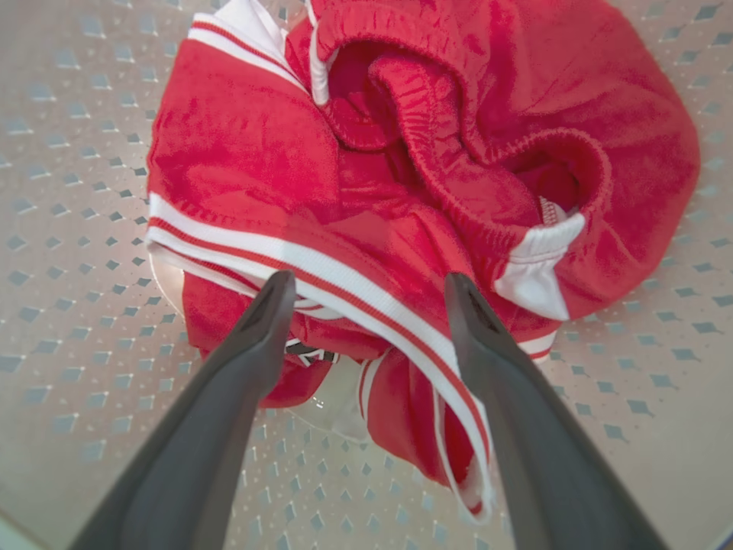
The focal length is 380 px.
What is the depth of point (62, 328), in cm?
12.4
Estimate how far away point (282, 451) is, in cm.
17.8
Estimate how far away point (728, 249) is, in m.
0.148
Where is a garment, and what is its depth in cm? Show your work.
Location: (421, 140)
Endpoints: (185, 40), (609, 303)
Size in pixels = sqrt((609 - 185)**2 + (303 - 40)**2) = 499 px
Physical size ~ 20.0 cm
Distance from the camera = focal length * physical size / size in pixels = 380 * 20.0 / 499 = 15.2 cm
